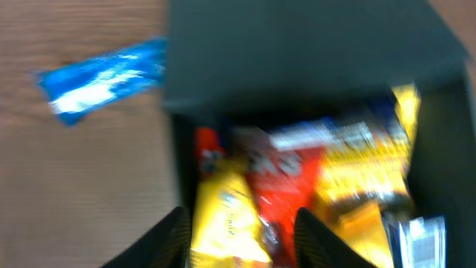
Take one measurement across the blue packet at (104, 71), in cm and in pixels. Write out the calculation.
Physical size ~ 3.9 cm
Edge pixels: (99, 55), (113, 101)
Size in the image = sqrt((113 - 99)**2 + (101 - 55)**2) = 48 px
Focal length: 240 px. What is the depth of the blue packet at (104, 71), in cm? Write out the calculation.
Depth = focal length * physical size / size in the image = 240 * 3.9 / 48 = 19.5 cm
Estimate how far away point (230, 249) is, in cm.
15.6
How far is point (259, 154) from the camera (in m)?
0.18
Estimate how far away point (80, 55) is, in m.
0.23
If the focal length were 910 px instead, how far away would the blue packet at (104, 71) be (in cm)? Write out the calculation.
Depth = focal length * physical size / size in the image = 910 * 3.9 / 48 = 73.9 cm
